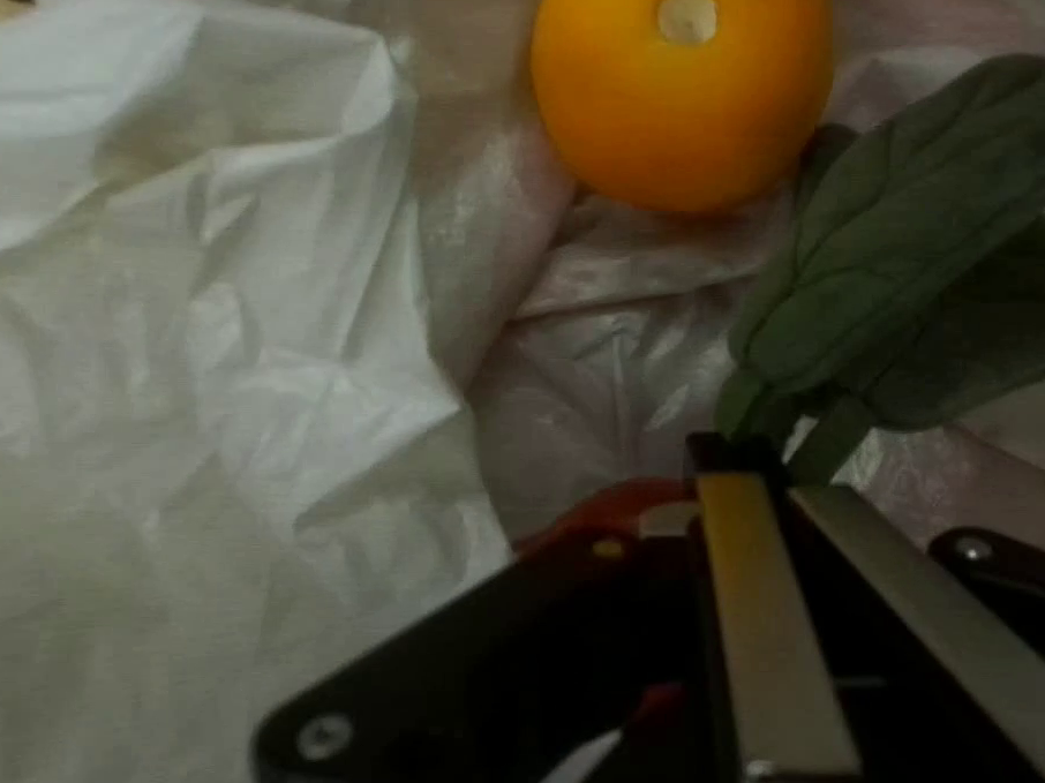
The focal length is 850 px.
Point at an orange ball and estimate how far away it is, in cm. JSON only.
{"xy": [679, 58], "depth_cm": 19.2}
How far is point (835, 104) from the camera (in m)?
0.233
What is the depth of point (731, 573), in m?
0.106
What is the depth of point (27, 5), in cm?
25.1
